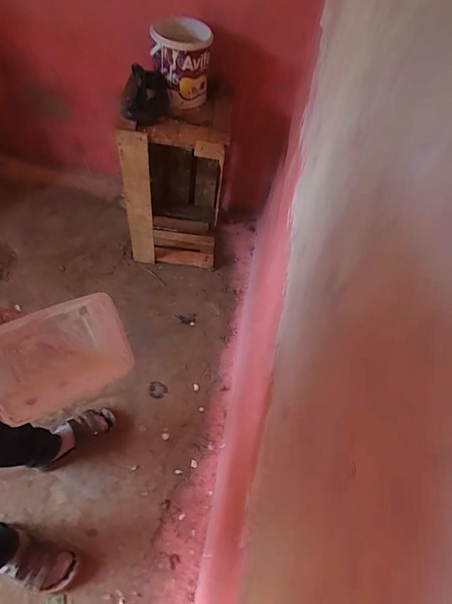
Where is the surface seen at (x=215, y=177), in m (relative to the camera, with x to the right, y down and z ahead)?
(-0.044, -0.528, 1.580)

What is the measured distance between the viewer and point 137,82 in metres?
1.132

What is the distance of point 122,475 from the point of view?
114.4cm

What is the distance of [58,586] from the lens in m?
0.960

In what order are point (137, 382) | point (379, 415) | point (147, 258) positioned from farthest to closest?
point (147, 258) → point (137, 382) → point (379, 415)

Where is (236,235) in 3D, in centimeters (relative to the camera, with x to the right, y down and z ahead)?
(5.2, -31.5, 176.3)

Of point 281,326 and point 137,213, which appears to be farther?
point 137,213

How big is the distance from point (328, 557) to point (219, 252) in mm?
1307

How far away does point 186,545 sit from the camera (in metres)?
1.052

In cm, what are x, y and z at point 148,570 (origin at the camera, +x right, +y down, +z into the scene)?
(-21.3, 73.3, 101.8)

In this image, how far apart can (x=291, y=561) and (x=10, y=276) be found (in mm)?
1443

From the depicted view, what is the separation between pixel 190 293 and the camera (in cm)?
153.2

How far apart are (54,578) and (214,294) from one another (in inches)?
40.42

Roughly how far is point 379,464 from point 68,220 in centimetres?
161.0

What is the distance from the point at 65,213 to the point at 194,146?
845mm

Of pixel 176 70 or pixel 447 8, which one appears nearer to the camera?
pixel 447 8

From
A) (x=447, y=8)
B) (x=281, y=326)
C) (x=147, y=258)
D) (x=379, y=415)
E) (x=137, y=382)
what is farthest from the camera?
(x=147, y=258)

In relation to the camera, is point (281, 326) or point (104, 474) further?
point (104, 474)

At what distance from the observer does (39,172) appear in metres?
1.860

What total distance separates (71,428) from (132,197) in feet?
2.586

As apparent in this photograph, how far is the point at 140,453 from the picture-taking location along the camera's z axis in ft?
3.865

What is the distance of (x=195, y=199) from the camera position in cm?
178.5

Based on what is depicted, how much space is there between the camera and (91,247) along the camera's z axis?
159.8 cm
